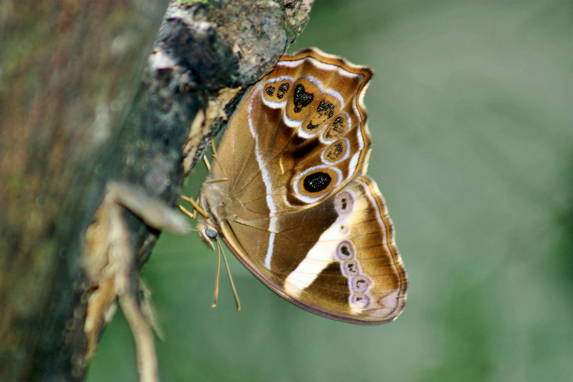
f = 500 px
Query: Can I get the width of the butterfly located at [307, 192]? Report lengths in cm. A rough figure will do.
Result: about 3 cm
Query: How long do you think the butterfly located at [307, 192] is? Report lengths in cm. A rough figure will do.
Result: about 4 cm
